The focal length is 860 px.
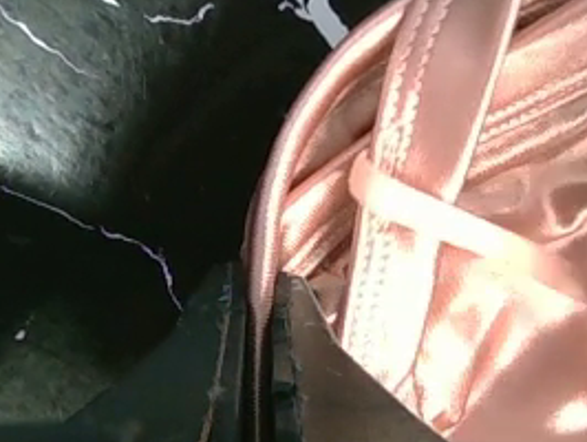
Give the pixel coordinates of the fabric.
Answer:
(563,195)

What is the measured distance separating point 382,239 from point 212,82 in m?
0.045

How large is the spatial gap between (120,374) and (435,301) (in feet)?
0.201

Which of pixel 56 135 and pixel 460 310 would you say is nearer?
pixel 56 135

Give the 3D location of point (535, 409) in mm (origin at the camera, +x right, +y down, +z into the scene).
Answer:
(49, 38, 178)

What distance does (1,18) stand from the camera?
0.449 feet

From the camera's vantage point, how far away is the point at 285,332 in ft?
0.365

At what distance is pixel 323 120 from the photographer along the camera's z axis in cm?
14.1

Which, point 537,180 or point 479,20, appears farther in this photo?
point 537,180

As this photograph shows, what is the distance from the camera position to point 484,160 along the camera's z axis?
0.533 ft

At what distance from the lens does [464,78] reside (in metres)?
0.136

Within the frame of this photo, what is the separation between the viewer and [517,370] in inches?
6.98

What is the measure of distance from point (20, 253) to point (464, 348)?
0.283ft

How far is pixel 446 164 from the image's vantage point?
5.56 inches

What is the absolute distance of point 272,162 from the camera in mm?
132

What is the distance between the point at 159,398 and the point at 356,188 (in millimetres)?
66

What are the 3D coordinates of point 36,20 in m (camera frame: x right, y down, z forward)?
(-0.043, -0.033, 0.140)
